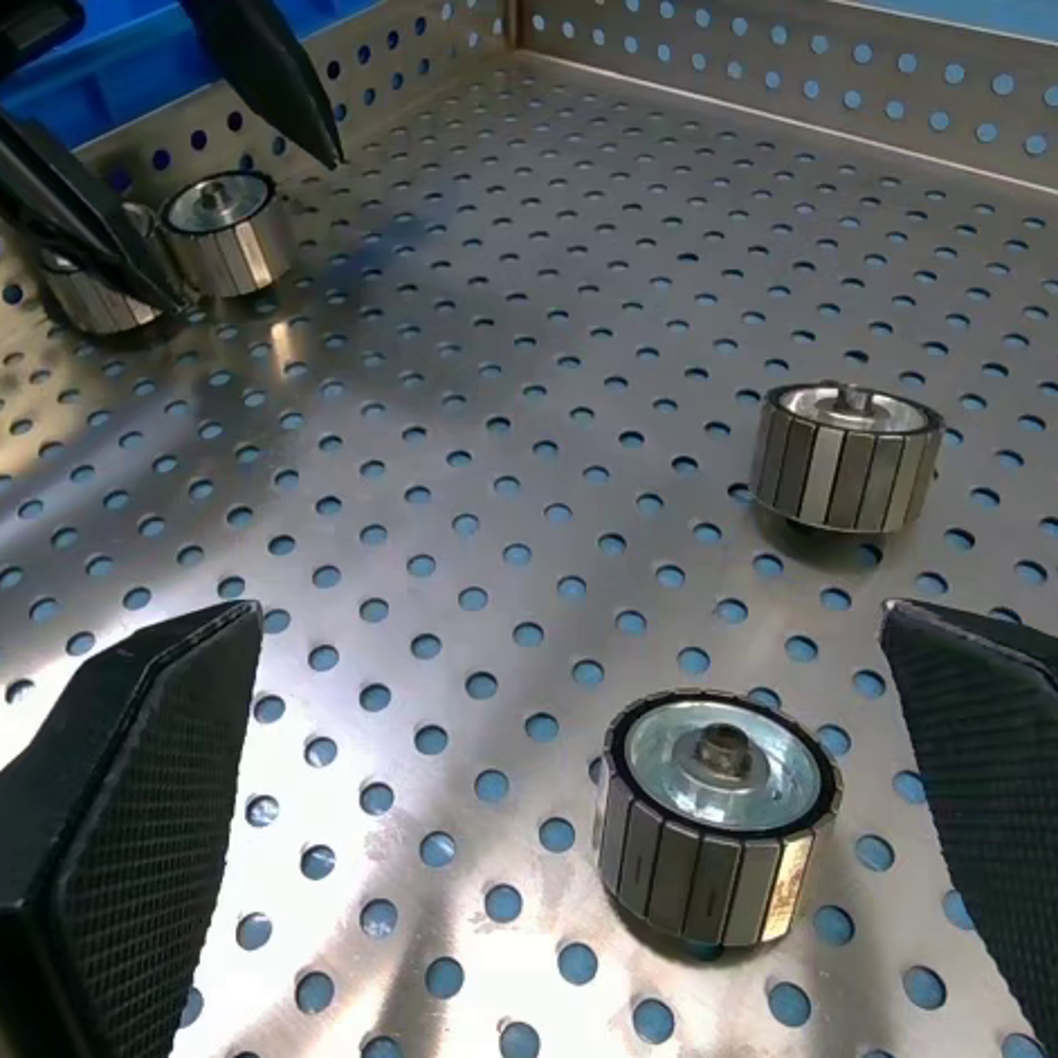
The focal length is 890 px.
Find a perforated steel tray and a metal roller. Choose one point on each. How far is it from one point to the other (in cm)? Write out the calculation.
Perforated steel tray: at (466, 450), depth: about 21.9 cm
Metal roller: at (719, 796), depth: about 12.8 cm
Offset across the image: about 7.0 cm
Depth offset = 21.9 - 12.8 = 9.1 cm
Distance = sqrt(offset across the image^2 + depth offset^2) = sqrt(7.0^2 + 9.1^2) = 11.5 cm
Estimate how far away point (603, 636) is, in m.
0.181
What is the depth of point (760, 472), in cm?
18.8
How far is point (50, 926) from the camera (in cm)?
5.5
